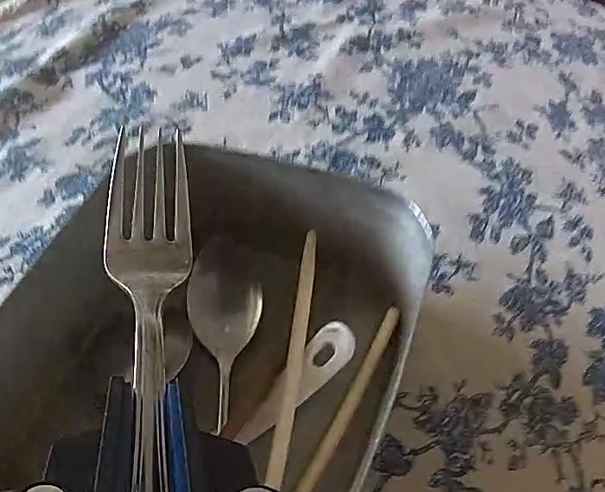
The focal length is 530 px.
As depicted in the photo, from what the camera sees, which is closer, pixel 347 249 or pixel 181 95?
pixel 347 249

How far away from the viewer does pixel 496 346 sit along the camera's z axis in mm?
210

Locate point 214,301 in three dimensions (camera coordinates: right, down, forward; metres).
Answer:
(-0.033, 0.021, 0.199)

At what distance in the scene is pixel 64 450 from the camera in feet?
0.28

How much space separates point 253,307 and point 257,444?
0.168 feet

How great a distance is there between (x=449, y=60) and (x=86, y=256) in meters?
0.30

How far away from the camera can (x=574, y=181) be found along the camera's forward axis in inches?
11.12

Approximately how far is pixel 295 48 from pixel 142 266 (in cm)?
26.7

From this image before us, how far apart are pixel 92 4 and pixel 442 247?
1.294 feet

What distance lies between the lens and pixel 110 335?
8.00 inches

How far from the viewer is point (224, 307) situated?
0.647 feet

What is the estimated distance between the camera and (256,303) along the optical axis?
0.20 meters

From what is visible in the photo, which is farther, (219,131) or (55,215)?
(219,131)

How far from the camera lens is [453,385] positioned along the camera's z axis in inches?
7.81

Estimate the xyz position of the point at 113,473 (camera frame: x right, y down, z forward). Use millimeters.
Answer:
(-31, 40, 82)

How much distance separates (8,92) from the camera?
1.050 ft

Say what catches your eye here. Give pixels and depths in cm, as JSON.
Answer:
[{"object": "metal fork", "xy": [149, 236], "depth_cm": 15.8}, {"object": "metal tray", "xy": [14, 340], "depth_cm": 15.5}, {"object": "metal spoon", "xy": [223, 301], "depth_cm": 19.9}]

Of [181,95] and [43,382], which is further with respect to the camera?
[181,95]
